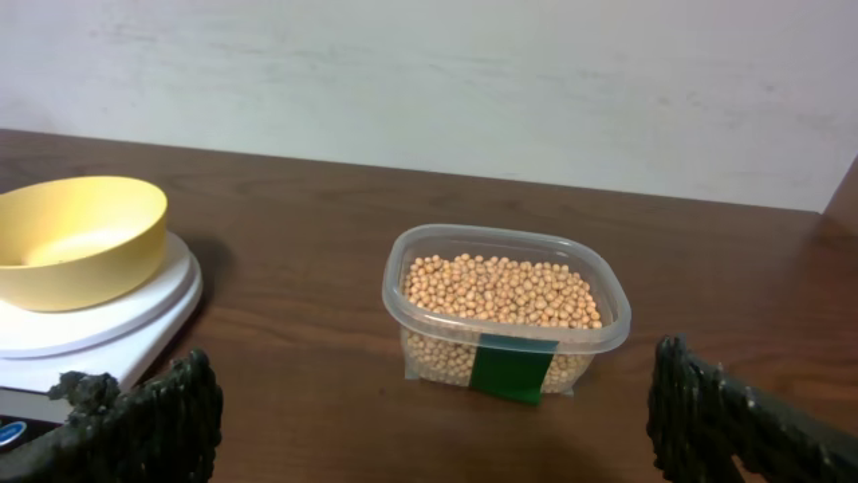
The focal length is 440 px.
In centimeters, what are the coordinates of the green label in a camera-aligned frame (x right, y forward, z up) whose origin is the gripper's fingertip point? 5.4, 18.7, -5.4
